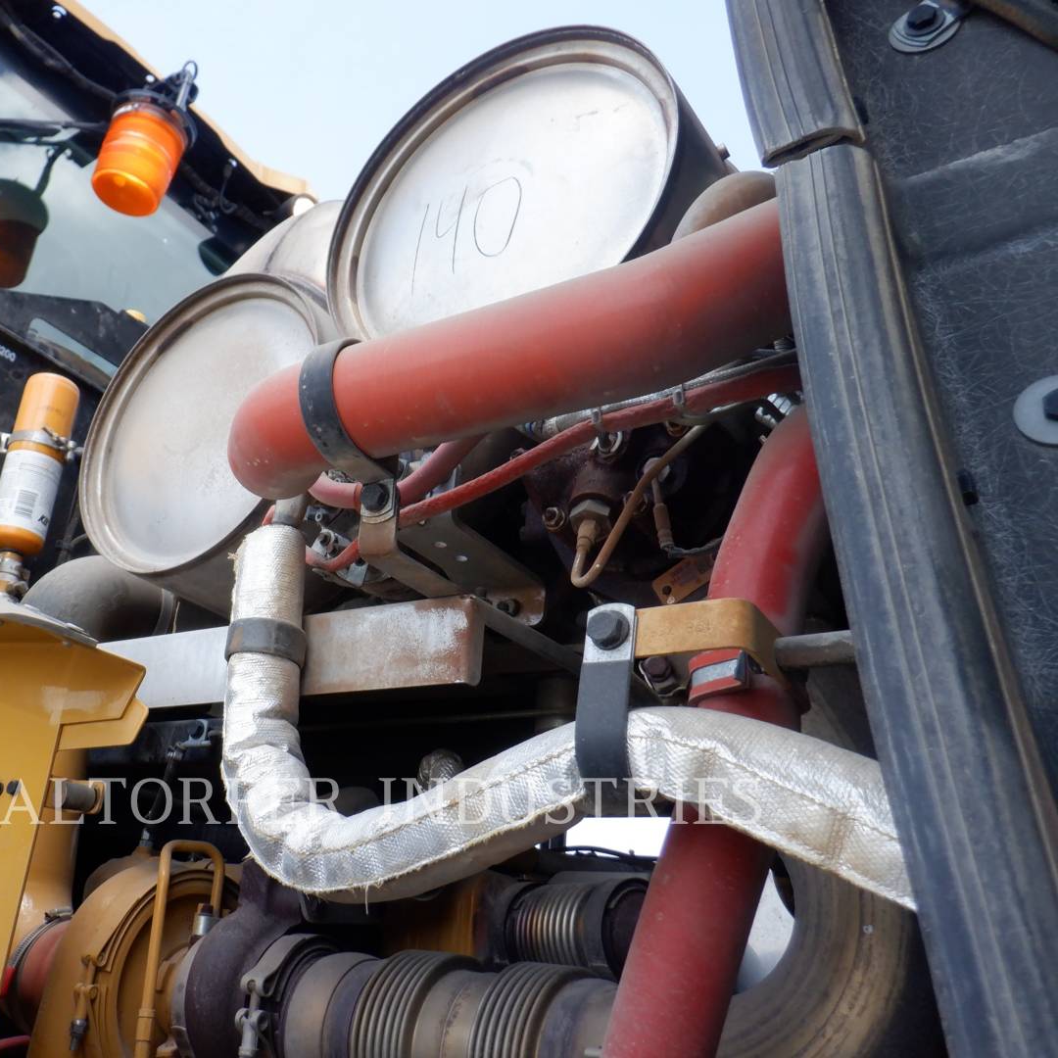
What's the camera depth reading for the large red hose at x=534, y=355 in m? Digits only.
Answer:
1.59
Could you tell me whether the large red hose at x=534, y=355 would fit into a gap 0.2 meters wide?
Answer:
yep
